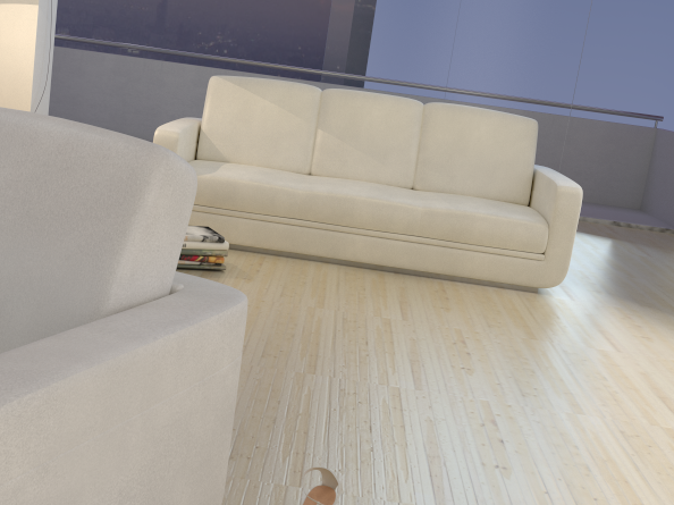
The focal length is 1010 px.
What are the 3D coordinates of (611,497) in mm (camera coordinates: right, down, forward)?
(723, 649, 2697)

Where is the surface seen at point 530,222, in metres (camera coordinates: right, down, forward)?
(0.96, -0.15, 5.09)

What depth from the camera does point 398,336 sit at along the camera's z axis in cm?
397

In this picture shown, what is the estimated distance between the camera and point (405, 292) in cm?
476

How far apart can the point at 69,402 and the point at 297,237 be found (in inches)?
149

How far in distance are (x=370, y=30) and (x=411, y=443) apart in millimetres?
5635

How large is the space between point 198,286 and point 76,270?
0.27 metres

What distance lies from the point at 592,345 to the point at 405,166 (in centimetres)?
172

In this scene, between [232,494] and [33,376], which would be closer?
[33,376]

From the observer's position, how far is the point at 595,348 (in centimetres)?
423

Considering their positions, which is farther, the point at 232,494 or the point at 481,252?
the point at 481,252

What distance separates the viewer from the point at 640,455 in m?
3.05

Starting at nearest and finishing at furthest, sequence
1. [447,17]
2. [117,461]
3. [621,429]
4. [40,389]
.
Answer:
[40,389] → [117,461] → [621,429] → [447,17]

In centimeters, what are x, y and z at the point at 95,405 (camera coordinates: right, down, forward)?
(-34, 22, 140)

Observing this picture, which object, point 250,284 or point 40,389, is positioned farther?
point 250,284

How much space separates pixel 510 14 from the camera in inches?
314

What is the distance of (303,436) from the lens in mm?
2788

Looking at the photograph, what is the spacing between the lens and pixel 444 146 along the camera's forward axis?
5.60 meters

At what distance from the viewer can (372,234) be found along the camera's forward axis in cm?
510

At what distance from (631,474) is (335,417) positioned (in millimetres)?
851

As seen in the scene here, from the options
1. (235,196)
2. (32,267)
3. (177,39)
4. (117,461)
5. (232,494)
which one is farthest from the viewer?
(177,39)

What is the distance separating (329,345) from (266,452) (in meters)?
1.09

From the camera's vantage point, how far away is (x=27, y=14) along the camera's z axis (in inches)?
216
